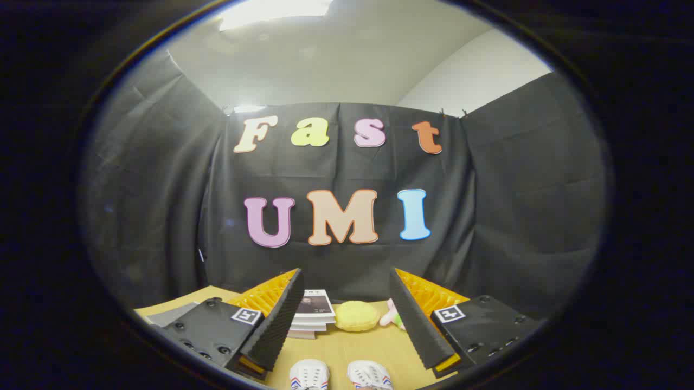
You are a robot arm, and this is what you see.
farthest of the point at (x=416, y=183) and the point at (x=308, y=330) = the point at (x=416, y=183)
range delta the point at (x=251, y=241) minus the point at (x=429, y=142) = -14.3 cm
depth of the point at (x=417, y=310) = 7.5 cm
